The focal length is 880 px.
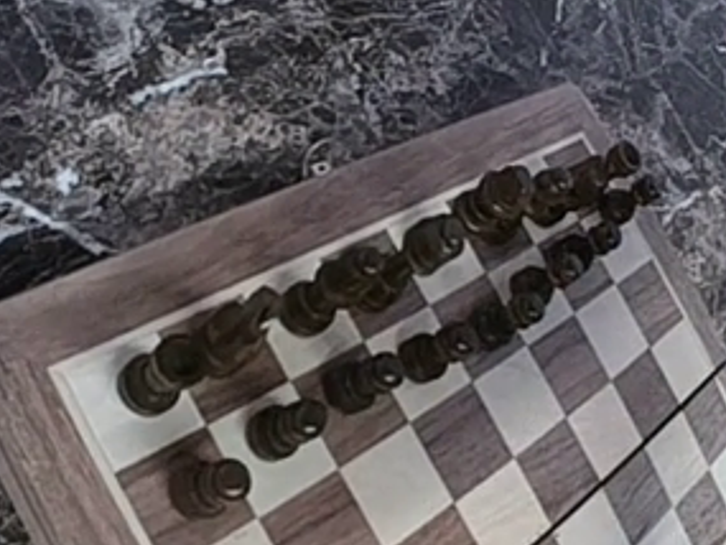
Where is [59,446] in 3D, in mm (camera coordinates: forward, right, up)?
(216, -79, -46)

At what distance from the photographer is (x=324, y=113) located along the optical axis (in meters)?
0.334

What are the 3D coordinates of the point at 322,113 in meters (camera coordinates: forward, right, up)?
(0.334, -0.015, 0.061)

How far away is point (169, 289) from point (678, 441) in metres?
0.214

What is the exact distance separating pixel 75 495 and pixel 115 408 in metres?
0.027

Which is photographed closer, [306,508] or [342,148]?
[306,508]

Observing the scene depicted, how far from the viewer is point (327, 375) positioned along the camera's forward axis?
10.35 inches

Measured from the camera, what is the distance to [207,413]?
0.791 ft

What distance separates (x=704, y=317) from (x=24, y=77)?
11.68 inches

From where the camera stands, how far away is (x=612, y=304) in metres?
0.343

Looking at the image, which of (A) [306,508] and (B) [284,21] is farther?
(B) [284,21]

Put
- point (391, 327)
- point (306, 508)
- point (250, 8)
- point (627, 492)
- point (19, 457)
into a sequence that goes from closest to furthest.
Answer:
point (19, 457) → point (306, 508) → point (391, 327) → point (627, 492) → point (250, 8)

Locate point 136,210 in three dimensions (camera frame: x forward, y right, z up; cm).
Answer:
(27.9, -7.4, 2.0)

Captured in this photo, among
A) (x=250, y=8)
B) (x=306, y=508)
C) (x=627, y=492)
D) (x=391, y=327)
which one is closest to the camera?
(x=306, y=508)

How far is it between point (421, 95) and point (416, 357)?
5.31 inches

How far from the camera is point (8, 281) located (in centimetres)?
24.9

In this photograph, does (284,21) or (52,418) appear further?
(284,21)

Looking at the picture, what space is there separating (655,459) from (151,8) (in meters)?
0.260

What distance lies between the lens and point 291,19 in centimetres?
34.3

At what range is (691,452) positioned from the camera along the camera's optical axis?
33.8 cm

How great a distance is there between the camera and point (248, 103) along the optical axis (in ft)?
1.044

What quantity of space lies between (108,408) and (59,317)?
28 millimetres

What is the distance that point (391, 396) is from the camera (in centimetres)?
27.4
